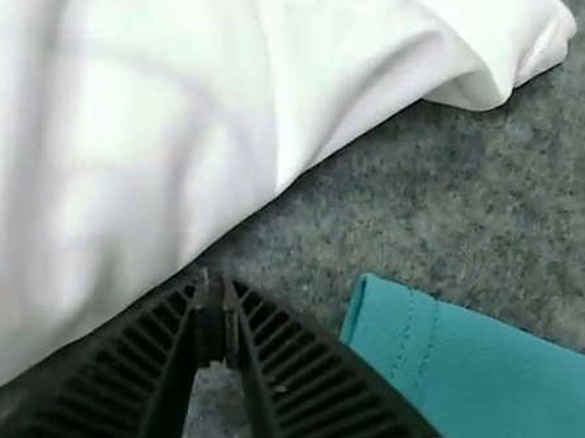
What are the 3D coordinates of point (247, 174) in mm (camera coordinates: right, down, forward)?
(-10, -10, 136)

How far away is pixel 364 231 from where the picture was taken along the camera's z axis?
16.2cm

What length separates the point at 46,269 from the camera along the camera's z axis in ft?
0.35

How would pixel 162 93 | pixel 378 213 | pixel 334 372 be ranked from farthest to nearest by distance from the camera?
1. pixel 378 213
2. pixel 162 93
3. pixel 334 372

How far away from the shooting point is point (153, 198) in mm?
122

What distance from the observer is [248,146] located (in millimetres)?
134

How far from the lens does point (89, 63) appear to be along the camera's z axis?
112mm

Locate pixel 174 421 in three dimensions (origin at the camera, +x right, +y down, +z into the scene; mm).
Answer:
(-21, 36, 106)

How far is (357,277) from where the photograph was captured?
16.1 cm

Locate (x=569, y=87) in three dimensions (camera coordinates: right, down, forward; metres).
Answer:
(0.079, -0.038, 0.176)

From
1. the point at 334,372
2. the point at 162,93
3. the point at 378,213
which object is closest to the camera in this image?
the point at 334,372

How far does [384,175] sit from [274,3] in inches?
2.22

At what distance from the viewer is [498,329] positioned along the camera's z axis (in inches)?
6.21

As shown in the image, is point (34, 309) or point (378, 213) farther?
point (378, 213)

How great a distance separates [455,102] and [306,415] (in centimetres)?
9.8

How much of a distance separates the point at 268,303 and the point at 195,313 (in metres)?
0.01

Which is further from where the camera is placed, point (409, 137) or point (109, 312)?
point (409, 137)

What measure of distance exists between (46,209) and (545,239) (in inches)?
5.13

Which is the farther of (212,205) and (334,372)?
(212,205)

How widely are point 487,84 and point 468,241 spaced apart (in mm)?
44

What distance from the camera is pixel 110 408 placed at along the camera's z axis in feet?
0.29

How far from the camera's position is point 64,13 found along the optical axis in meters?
0.11

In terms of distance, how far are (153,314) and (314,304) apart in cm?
5.6
